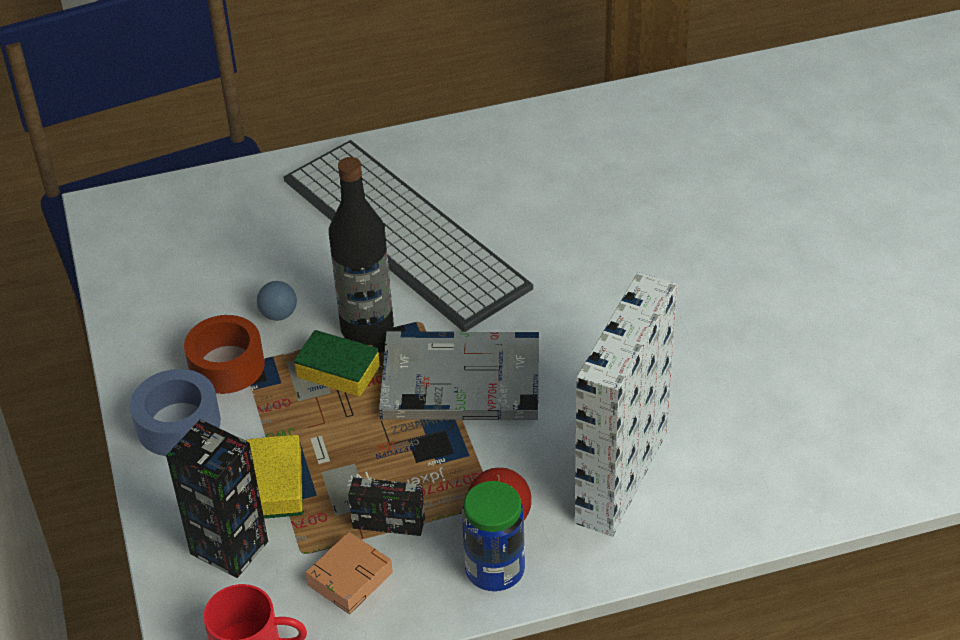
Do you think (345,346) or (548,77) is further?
(548,77)

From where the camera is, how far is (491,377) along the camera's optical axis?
2413 mm

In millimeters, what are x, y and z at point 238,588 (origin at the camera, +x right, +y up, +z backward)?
(-288, -320, -2119)

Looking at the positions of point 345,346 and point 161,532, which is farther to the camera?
point 345,346

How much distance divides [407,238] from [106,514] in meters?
1.188

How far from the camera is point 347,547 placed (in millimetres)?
2210

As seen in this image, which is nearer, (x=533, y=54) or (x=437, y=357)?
(x=437, y=357)

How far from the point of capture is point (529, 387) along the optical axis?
2398 mm

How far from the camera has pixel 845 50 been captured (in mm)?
2925

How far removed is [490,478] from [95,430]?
5.370 feet

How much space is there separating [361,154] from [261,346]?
44.2 centimetres

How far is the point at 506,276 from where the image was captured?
255.5 cm

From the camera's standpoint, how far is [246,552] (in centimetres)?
221.3

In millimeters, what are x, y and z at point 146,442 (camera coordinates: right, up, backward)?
(-443, -163, -2357)

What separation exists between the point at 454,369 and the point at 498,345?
0.074 m

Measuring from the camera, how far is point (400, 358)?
2.443m

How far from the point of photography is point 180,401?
7.951 feet

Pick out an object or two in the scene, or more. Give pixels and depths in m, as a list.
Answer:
- keyboard (419, 240): 2.613 m
